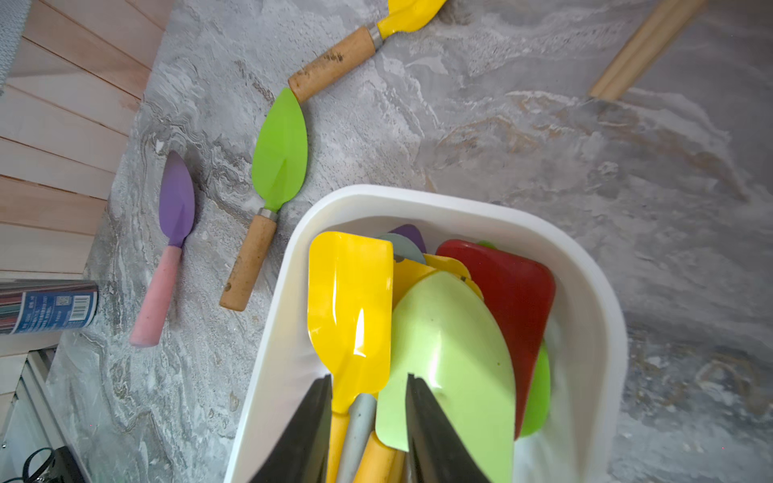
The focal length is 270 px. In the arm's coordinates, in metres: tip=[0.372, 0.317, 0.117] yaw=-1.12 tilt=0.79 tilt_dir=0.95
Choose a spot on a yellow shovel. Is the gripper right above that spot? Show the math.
Yellow shovel: pixel (350, 302)
Spot straight below the gripper: (418, 361)
Error right in the image ≈ -0.038 m
Error up in the image ≈ 0.029 m
Image right, in the arm's axes = (cos(yaw), sin(yaw)) = (cos(-1.12), sin(-1.12)) = (0.436, -0.900)
Image up, in the arm's axes = (-sin(yaw), cos(yaw)) = (0.900, 0.436)
Move = error right × image right + error up × image up = -0.038 × (0.436, -0.900) + 0.029 × (0.900, 0.436) = (0.010, 0.047) m
New position = tip + move = (0.372, 0.317) + (0.010, 0.047) = (0.382, 0.364) m
Distance to move = √(0.010² + 0.047²) = 0.048 m
Lined up (within 0.02 m)? 0.048 ≥ 0.02, so no
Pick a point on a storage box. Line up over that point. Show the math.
Storage box: pixel (284, 317)
Spot straight below the gripper: (418, 361)
Error right in the image ≈ -0.081 m
Error up in the image ≈ 0.019 m
Image right, in the arm's axes = (cos(yaw), sin(yaw)) = (cos(-1.12), sin(-1.12)) = (0.436, -0.900)
Image up, in the arm's axes = (-sin(yaw), cos(yaw)) = (0.900, 0.436)
Move = error right × image right + error up × image up = -0.081 × (0.436, -0.900) + 0.019 × (0.900, 0.436) = (-0.018, 0.081) m
New position = tip + move = (0.372, 0.317) + (-0.018, 0.081) = (0.354, 0.398) m
Distance to move = √((-0.018)² + 0.081²) = 0.083 m
Lined up already (within 0.02 m)? 0.083 ≥ 0.02, so no
